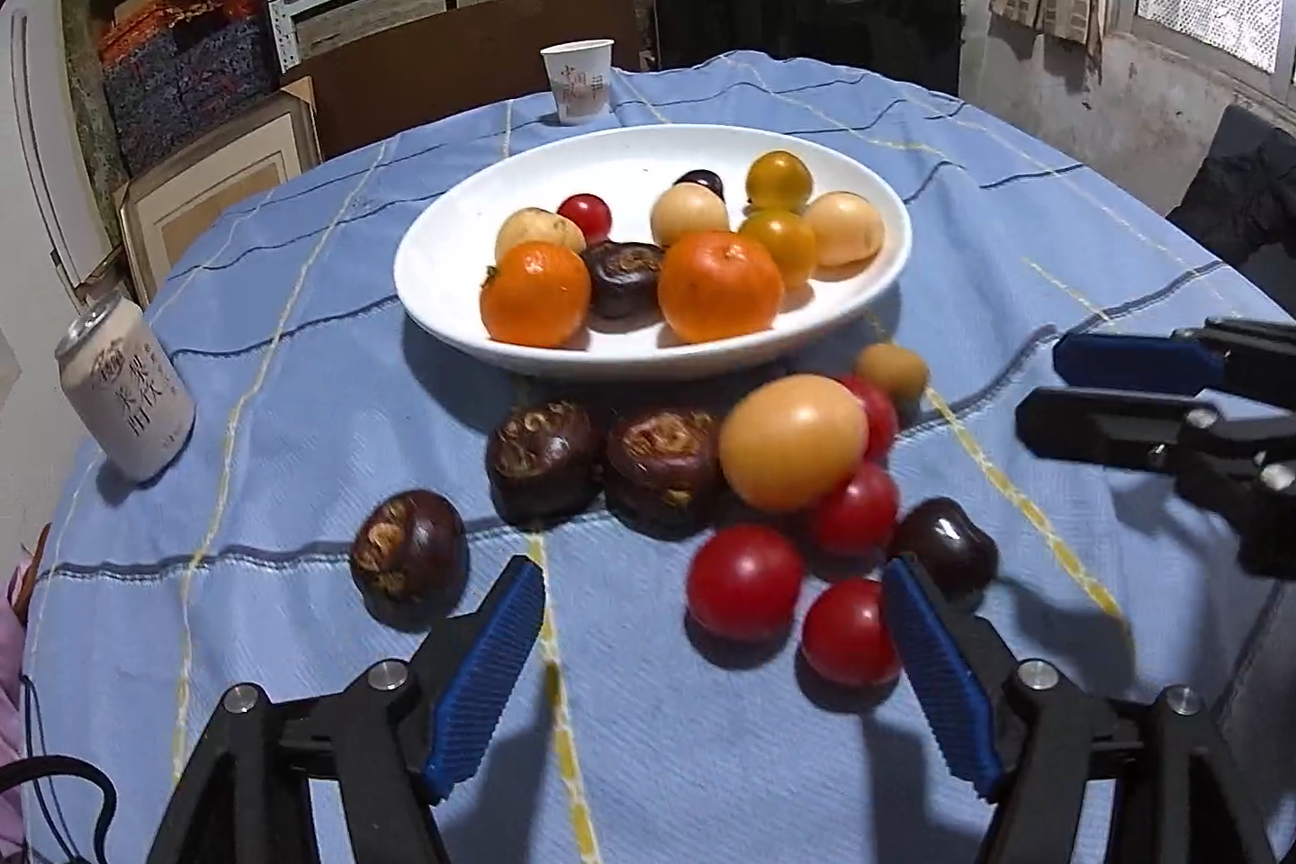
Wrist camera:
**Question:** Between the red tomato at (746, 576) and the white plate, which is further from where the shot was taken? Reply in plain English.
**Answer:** The white plate.

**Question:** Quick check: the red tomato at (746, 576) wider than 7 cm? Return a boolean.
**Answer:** False

